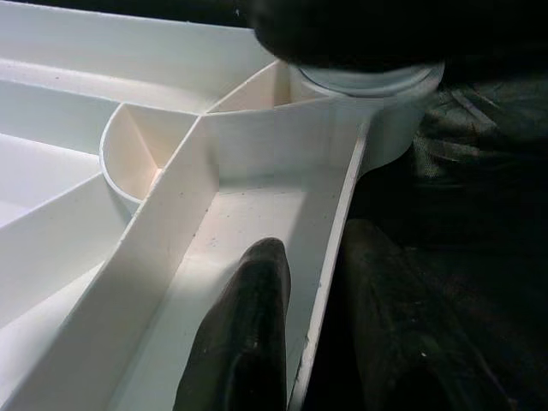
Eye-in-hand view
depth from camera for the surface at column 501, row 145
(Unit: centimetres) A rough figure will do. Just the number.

15

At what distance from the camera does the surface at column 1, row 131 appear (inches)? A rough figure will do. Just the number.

8

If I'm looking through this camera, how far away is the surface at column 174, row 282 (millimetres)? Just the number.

131

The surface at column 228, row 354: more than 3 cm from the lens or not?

yes

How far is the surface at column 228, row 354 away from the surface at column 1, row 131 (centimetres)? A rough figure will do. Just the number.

21

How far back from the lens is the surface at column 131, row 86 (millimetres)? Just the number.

214

